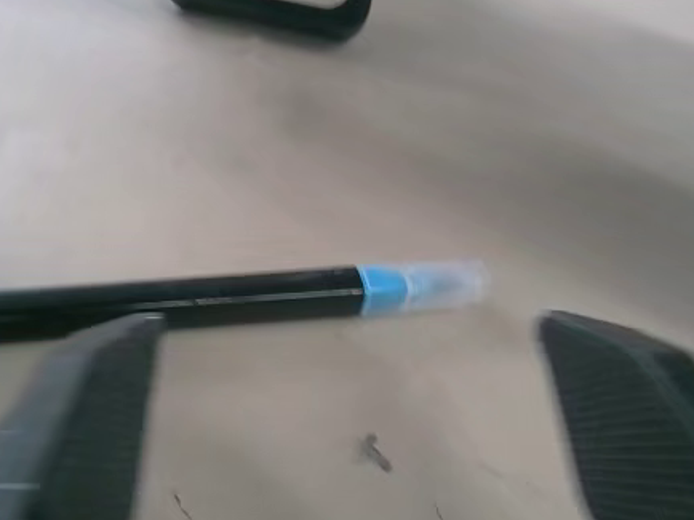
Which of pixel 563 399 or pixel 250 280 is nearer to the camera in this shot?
pixel 563 399

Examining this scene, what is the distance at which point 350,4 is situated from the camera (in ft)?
0.735

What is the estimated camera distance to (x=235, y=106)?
186 millimetres

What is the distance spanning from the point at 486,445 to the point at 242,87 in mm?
129

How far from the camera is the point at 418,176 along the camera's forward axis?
0.178 metres

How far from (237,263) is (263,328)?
0.019m

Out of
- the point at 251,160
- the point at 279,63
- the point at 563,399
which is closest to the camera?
the point at 563,399

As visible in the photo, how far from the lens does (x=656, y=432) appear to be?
2.91 inches

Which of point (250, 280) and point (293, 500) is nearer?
point (293, 500)

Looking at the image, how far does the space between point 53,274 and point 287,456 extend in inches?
2.44

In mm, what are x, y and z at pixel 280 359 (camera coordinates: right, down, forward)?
(-13, 20, 124)

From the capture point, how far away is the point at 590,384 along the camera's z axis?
0.090 meters

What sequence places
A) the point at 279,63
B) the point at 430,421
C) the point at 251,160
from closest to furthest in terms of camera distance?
1. the point at 430,421
2. the point at 251,160
3. the point at 279,63

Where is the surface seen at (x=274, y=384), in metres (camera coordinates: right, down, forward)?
(-0.014, 0.024, 0.119)

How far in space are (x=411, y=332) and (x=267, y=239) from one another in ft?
0.131

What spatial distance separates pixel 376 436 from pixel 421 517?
0.017m

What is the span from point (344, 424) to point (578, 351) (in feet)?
0.143

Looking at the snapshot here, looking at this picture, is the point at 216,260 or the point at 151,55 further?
the point at 151,55

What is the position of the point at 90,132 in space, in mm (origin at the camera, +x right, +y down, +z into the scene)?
(-67, -33, 162)

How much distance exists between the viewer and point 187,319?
123 mm

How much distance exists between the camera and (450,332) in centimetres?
13.9

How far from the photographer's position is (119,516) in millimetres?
75

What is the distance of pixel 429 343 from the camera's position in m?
0.136
